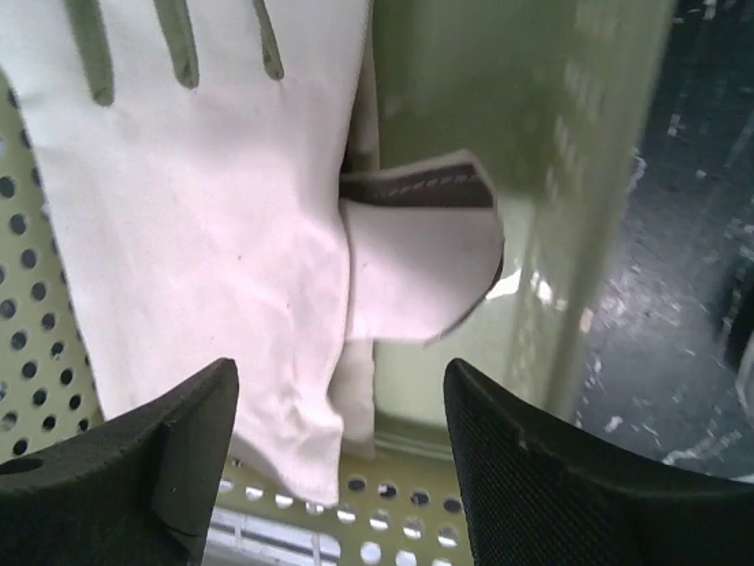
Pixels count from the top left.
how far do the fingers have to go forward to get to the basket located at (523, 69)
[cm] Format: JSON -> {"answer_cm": 8.4}
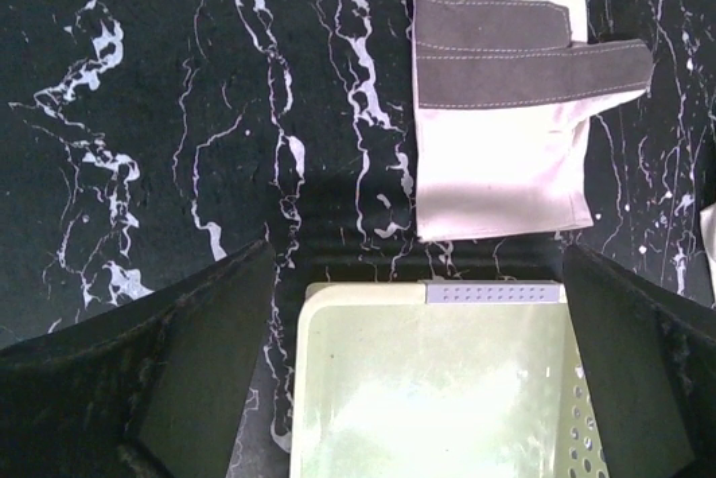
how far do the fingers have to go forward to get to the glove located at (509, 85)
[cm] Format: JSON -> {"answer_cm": 21.0}
